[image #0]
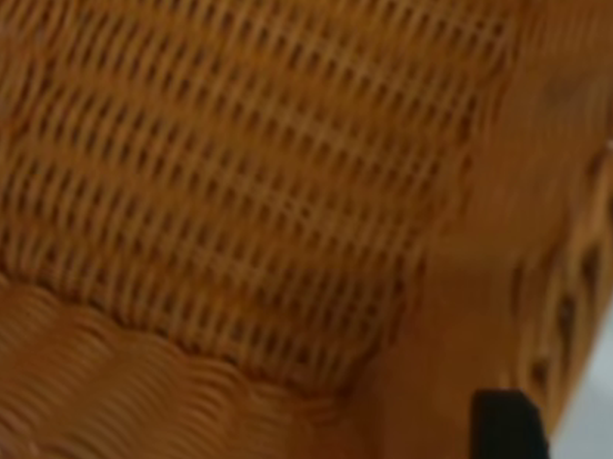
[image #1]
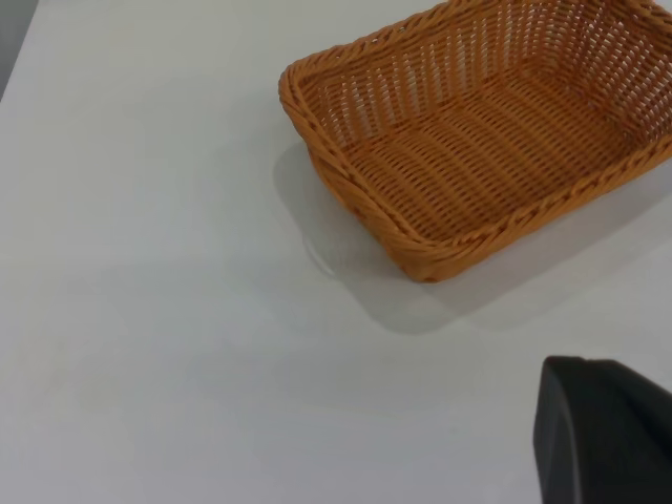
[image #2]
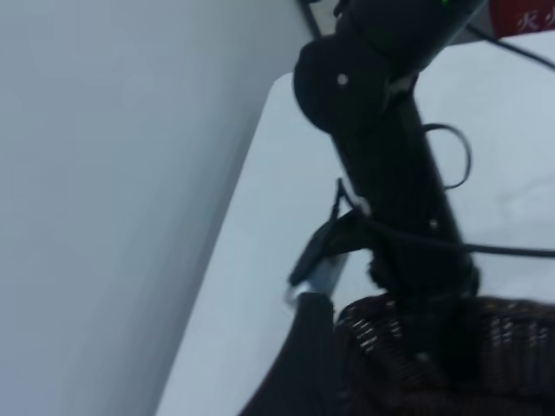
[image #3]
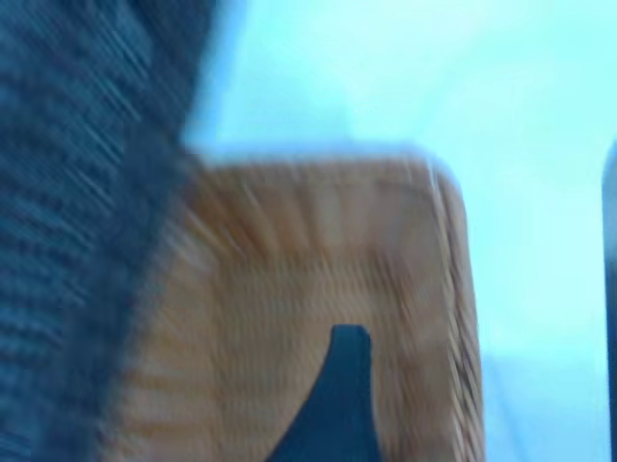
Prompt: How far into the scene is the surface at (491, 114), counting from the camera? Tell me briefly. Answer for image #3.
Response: Roughly 17.0 inches.

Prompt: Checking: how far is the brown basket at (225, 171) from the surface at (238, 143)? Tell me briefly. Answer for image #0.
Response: 0.4 inches

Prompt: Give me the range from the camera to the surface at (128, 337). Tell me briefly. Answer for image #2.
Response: Estimated at 29.1 inches.

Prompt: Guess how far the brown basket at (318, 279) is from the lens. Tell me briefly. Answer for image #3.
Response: 16.7 inches or so.

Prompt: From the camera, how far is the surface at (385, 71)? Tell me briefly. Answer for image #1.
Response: Roughly 19.8 inches from the viewpoint.

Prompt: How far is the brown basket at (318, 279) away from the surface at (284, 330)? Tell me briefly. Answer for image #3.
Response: Close to 1.7 inches.

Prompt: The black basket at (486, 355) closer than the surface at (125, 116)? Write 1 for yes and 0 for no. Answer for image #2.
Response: 1

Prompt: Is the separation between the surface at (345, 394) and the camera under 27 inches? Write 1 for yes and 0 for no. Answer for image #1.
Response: 1

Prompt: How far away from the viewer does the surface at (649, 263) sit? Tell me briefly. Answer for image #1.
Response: I'd estimate 18.2 inches.

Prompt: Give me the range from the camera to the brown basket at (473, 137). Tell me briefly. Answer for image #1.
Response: Maybe 20.6 inches.

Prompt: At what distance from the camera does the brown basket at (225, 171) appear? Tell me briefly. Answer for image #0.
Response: 10.8 inches or so.

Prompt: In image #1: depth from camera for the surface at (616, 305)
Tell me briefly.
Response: Depth: 17.6 inches.

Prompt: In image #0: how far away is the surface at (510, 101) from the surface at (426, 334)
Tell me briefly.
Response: Estimated: 2.9 inches.

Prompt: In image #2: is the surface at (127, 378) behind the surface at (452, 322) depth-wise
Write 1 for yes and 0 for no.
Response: 1

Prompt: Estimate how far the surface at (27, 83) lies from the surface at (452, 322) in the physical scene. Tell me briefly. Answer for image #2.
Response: Somewhere around 20.2 inches.

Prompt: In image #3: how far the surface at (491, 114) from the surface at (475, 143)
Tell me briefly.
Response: Straight line: 1.0 inches.

